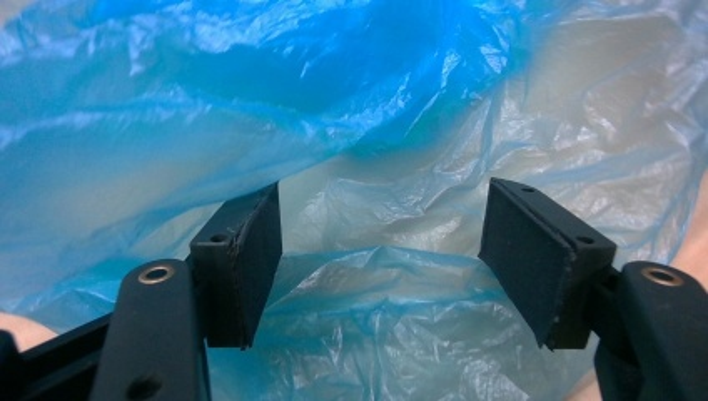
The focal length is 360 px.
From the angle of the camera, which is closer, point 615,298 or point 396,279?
point 615,298

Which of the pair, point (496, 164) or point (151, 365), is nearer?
point (151, 365)

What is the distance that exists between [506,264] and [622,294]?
3.1 centimetres

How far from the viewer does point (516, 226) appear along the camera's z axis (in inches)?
3.60

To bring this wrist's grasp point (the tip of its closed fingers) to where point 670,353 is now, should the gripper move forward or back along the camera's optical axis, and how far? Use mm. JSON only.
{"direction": "back", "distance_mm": 62}

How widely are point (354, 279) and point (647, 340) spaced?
81mm

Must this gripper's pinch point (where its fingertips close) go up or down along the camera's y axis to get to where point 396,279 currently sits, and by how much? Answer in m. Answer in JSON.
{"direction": "down", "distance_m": 0.018}

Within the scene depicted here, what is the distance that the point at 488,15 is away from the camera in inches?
6.18

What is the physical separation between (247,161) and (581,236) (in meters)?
0.106

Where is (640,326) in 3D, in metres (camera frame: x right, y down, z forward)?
(0.047, 0.020, 0.059)

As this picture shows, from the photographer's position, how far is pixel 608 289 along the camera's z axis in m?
0.072

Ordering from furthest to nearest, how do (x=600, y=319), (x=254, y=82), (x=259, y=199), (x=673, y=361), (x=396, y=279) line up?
(x=254, y=82) > (x=396, y=279) > (x=259, y=199) > (x=600, y=319) > (x=673, y=361)

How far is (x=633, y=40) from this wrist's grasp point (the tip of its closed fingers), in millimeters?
142

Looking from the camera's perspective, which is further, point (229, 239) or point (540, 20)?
point (540, 20)

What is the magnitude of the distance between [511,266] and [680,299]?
0.117 ft

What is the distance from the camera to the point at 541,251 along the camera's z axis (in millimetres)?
81

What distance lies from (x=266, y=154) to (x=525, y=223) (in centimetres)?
8.9

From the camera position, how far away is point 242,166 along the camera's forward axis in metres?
0.133

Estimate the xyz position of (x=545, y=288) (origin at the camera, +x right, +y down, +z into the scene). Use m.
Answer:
(0.042, 0.019, 0.080)

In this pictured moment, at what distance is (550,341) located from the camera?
0.259 ft

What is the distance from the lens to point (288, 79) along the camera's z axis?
5.85 inches

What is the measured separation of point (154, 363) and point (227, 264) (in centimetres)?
2.5

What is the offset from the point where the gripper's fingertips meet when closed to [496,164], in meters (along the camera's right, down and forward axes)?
(0.044, -0.021, 0.022)

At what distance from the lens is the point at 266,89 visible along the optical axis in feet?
0.490

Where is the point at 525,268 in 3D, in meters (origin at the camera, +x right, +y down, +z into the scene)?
(0.042, 0.016, 0.088)

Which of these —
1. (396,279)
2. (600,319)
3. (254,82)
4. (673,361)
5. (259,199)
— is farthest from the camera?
(254,82)

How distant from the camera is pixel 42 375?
0.063m
